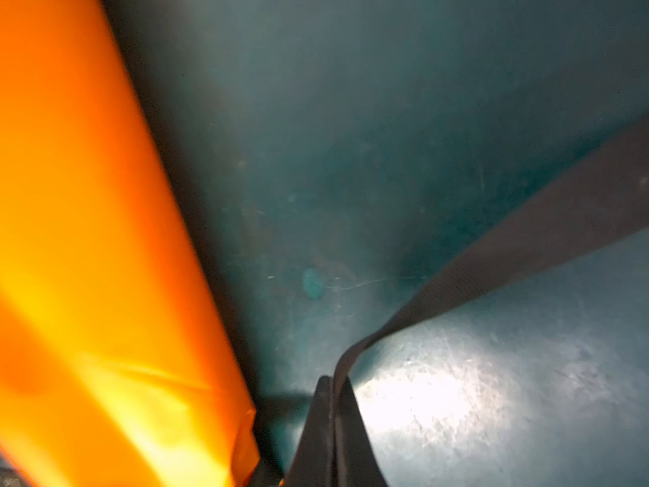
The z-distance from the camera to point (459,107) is 4.4 inches.
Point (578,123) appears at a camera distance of 3.9 inches.
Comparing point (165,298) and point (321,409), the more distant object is point (165,298).
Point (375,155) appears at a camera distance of 5.0 inches.
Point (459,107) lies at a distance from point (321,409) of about 4.6 inches.
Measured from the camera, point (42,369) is 4.6 inches away.
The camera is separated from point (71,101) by 4.4 inches.
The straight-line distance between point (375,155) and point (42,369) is 6.6 inches.
